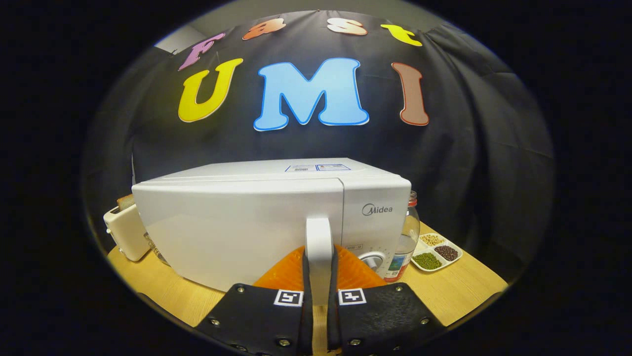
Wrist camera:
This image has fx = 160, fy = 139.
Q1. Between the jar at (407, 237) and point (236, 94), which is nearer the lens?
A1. the jar at (407, 237)

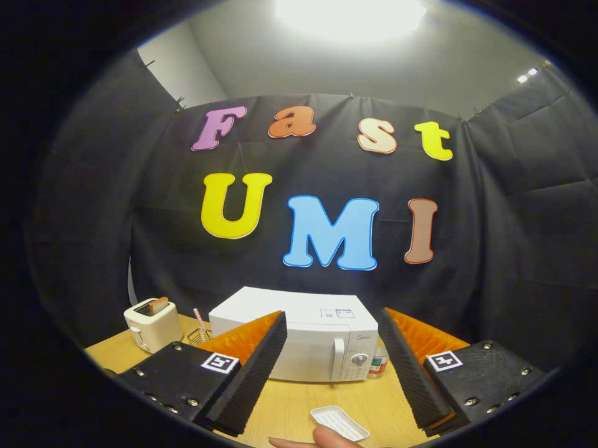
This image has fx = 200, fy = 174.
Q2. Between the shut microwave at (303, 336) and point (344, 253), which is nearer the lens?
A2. the shut microwave at (303, 336)

